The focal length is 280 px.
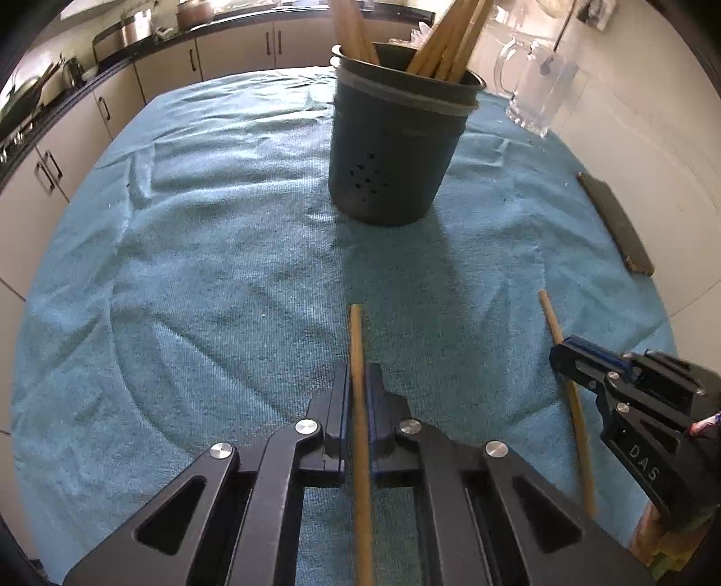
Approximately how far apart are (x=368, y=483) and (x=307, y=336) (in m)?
0.08

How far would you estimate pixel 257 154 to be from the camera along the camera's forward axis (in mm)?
199

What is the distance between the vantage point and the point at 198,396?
114mm

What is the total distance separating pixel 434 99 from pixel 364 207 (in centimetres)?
7.9

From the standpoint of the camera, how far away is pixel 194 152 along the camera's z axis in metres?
0.20

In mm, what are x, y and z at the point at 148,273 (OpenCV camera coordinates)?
(-135, -17, 140)

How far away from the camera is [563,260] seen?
0.606ft

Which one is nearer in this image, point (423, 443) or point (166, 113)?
point (423, 443)

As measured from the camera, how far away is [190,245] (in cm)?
15.2

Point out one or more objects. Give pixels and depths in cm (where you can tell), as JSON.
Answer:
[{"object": "blue cloth", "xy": [203, 271], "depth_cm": 14.5}, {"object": "dark utensil holder", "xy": [388, 153], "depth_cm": 12.4}, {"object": "glass mug", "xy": [536, 99]}, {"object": "phone", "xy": [618, 226]}]

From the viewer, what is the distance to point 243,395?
11.9cm

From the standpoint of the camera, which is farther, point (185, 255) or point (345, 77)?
point (185, 255)

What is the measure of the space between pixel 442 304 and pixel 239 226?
0.13 meters

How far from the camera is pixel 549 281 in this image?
0.564 feet

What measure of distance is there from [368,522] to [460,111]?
19.2cm

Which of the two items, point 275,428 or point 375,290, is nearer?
point 275,428

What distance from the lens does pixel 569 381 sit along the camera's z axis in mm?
136

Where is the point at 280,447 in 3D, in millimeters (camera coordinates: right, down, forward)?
(-22, 42, 69)
